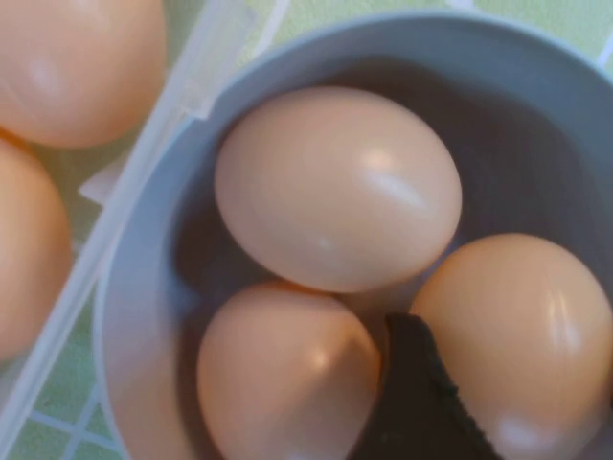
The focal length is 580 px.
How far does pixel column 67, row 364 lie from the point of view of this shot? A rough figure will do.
About 17 centimeters.
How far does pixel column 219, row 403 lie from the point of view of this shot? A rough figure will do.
About 13 centimeters.
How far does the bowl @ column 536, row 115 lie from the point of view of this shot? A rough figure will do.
About 13 centimeters.
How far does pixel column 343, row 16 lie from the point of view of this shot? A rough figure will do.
About 15 centimeters.
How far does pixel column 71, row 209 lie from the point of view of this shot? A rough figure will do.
About 15 centimeters.
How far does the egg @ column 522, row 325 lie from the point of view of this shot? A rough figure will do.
About 11 centimeters.
